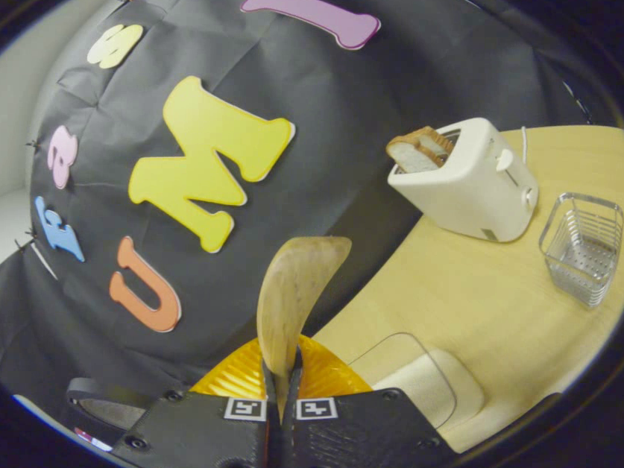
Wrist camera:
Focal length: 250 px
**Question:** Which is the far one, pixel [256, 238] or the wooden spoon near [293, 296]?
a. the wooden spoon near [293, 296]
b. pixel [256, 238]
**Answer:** b

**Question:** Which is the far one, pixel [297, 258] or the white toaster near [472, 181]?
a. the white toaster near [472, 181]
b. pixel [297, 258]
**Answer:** a

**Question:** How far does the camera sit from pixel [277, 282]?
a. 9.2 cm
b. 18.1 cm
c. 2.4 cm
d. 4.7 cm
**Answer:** a

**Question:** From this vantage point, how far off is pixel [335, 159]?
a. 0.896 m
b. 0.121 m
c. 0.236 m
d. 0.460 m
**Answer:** d

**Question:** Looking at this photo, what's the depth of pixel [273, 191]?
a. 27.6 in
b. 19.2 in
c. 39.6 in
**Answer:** b

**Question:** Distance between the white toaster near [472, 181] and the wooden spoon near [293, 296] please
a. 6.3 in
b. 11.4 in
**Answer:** b

